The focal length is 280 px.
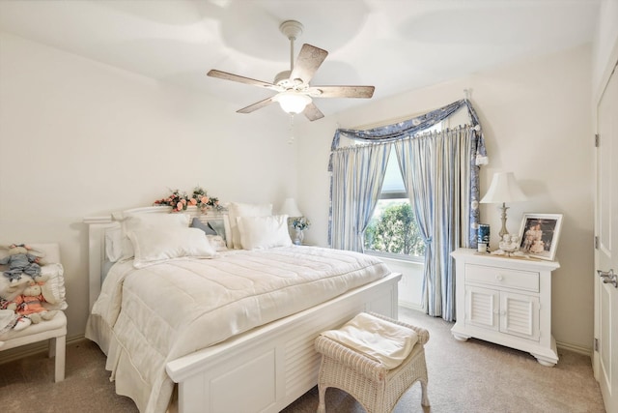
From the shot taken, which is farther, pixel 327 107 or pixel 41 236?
pixel 327 107

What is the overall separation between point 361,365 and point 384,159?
275cm

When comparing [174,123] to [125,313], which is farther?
[174,123]

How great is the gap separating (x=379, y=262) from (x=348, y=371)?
46.5 inches

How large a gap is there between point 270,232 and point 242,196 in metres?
1.07

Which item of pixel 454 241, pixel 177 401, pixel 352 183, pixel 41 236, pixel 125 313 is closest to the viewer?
pixel 177 401

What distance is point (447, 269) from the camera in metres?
3.09

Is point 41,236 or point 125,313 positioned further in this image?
point 41,236

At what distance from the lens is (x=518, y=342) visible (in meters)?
2.36

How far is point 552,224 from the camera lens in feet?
7.97

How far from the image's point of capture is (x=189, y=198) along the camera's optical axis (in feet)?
11.0

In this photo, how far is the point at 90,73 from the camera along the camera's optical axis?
275 cm

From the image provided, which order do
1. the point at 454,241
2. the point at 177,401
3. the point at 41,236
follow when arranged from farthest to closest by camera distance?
1. the point at 454,241
2. the point at 41,236
3. the point at 177,401

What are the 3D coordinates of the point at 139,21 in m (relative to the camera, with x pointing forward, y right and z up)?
(2.19, -1.32, 1.44)

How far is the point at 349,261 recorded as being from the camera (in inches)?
93.7

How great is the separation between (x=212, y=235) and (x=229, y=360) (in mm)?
1868

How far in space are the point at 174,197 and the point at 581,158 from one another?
3968 mm

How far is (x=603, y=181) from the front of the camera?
1.93m

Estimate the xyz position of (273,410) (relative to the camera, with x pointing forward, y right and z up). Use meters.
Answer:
(1.58, -0.20, -1.15)

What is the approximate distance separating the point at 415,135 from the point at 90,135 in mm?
3502

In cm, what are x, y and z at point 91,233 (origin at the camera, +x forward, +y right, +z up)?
(266, -206, -26)

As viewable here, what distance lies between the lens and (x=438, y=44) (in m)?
2.49

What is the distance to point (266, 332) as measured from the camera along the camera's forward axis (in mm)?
1528
